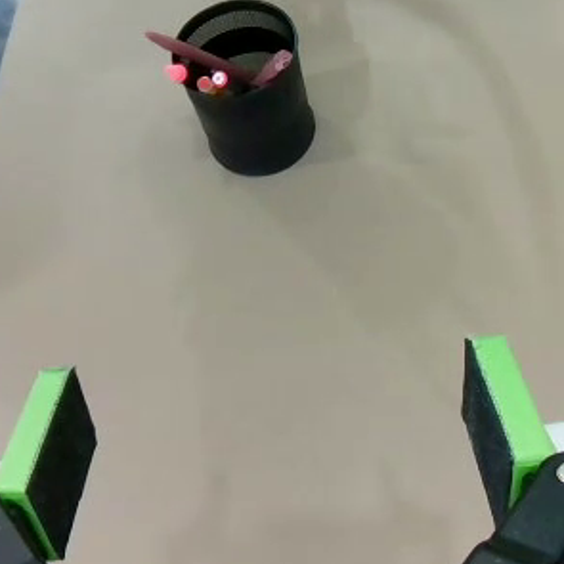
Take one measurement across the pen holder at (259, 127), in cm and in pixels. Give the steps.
True size ≈ 12.5 cm
Edges: (228, 0), (265, 172)
Size in the image = √((265 − 228)² + (172 − 0)²) = 176 px
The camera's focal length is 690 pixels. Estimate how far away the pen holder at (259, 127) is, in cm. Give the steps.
Depth = focal length × true size ÷ size in the image = 690 × 12.5 ÷ 176 = 49.0 cm
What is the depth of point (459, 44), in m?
0.532
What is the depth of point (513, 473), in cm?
10.4
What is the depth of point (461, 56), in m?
0.527
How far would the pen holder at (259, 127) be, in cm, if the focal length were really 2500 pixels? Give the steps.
Depth = focal length × true size ÷ size in the image = 2500 × 12.5 ÷ 176 = 177.6 cm
